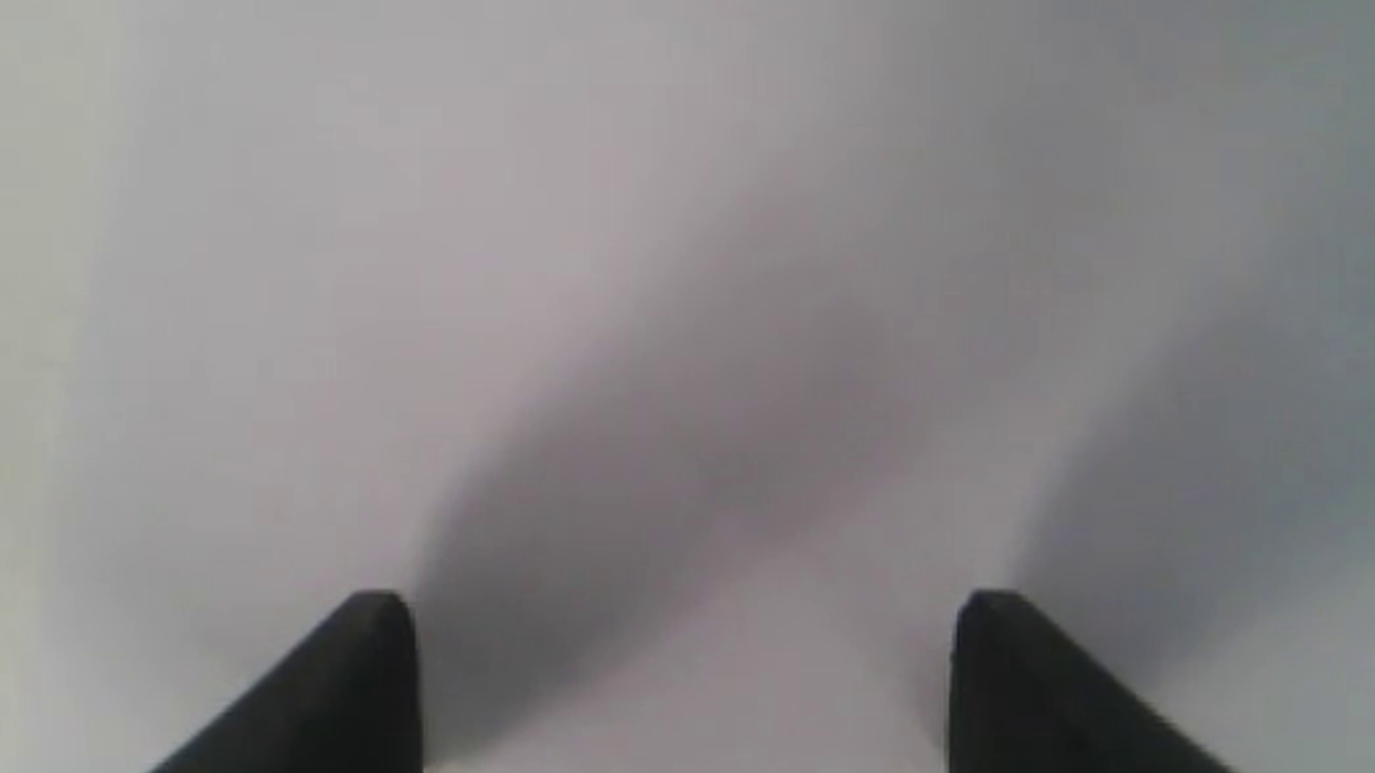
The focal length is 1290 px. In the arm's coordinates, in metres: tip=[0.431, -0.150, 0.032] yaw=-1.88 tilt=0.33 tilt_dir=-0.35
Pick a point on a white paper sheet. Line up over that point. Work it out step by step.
White paper sheet: at (711, 222)
Spot straight below the gripper: (685, 673)
Error right in the picture ≈ 0.003 m
Error up in the picture ≈ 0.043 m
Picture right, in the arm's axes = (cos(yaw), sin(yaw)) = (cos(-1.88), sin(-1.88)) = (-0.304, -0.953)
Picture up, in the arm's axes = (-sin(yaw), cos(yaw)) = (0.953, -0.304)
Move = error right · picture right + error up · picture up = 0.003 · (-0.304, -0.953) + 0.043 · (0.953, -0.304) = (0.040, -0.016) m
New position = tip + move = (0.431, -0.150) + (0.040, -0.016) = (0.471, -0.166) m
Length of the move = √(0.040² + (-0.016)²) = 0.043 m
Already lined up (within 0.02 m)? 0.043 ≥ 0.02, so no
